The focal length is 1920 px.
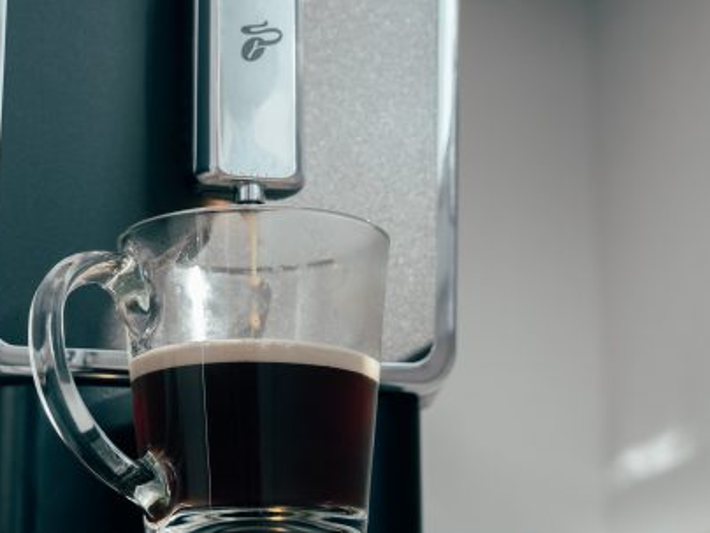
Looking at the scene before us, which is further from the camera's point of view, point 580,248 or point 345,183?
point 580,248

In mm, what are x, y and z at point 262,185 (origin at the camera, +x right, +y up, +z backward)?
(-44, 39, -921)

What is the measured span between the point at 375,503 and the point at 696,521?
0.53m

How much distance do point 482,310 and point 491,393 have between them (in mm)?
67

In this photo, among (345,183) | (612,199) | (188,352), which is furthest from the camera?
(612,199)

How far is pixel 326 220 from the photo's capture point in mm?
826

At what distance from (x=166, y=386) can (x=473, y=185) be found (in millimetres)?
785

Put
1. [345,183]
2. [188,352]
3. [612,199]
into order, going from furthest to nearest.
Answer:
[612,199]
[345,183]
[188,352]

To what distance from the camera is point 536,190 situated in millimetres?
1593

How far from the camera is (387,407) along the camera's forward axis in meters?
0.96

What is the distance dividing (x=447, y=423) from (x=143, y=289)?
731 mm

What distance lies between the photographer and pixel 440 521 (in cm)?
151

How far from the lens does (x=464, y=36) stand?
160cm

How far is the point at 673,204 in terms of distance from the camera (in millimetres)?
1480

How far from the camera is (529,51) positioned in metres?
1.62

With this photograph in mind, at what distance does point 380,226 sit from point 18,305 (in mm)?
191

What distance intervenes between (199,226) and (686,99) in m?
0.73

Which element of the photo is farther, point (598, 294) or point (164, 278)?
point (598, 294)

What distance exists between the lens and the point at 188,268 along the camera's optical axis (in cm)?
82

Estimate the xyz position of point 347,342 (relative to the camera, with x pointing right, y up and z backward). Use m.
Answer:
(0.00, -0.03, -0.84)

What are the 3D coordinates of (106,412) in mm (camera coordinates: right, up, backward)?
(-117, -69, -901)

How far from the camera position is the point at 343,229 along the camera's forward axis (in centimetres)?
83
